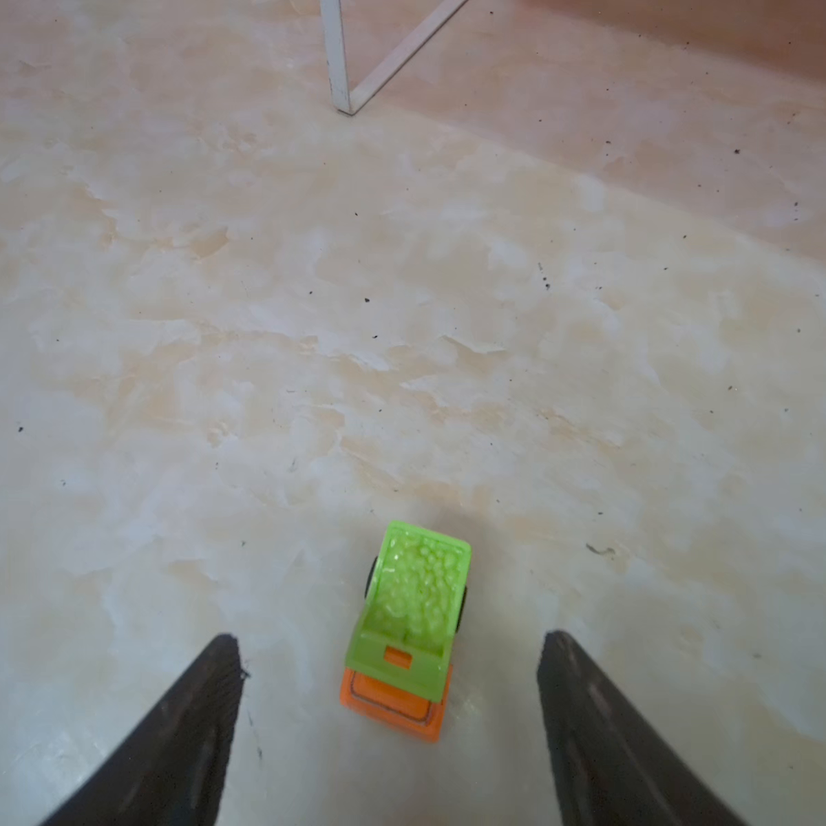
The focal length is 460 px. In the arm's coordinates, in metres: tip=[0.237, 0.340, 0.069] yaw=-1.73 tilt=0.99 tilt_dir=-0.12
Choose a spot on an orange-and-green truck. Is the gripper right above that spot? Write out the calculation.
Orange-and-green truck: at (420, 593)
Going straight down, the gripper lands at: (393, 666)
Error right in the picture ≈ 0.007 m
Error up in the picture ≈ 0.016 m
Picture right, in the arm's axes = (cos(yaw), sin(yaw)) = (cos(-1.73), sin(-1.73)) = (-0.159, -0.987)
Picture up, in the arm's axes = (-sin(yaw), cos(yaw)) = (0.987, -0.159)
Move = error right × picture right + error up × picture up = 0.007 × (-0.159, -0.987) + 0.016 × (0.987, -0.159) = (0.015, -0.009) m
Goal = tip + move = (0.237, 0.340) + (0.015, -0.009) = (0.252, 0.331) m
Distance to move = √(0.015² + (-0.009)²) = 0.017 m
Lined up (within 0.02 m)? 0.017 < 0.02, so yes
